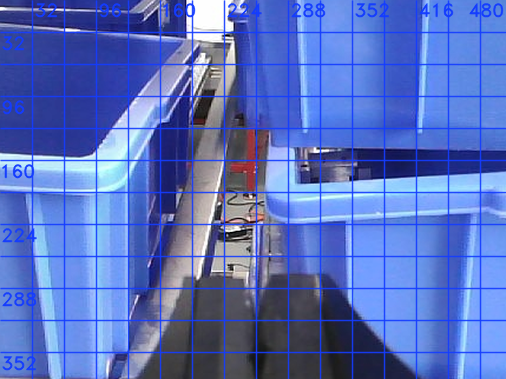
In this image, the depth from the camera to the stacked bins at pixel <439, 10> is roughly 30 centimetres.
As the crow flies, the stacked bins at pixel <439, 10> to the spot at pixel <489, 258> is 14 centimetres.
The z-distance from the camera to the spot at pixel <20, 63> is 60 centimetres.
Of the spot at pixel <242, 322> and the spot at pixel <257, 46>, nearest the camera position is the spot at pixel <242, 322>.
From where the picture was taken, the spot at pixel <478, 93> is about 33 centimetres away.
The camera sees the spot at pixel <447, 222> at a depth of 32 centimetres.
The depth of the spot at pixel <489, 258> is 33 centimetres.
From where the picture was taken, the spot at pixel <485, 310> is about 35 centimetres away.
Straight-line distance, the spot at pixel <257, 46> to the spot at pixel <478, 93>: 13 centimetres.
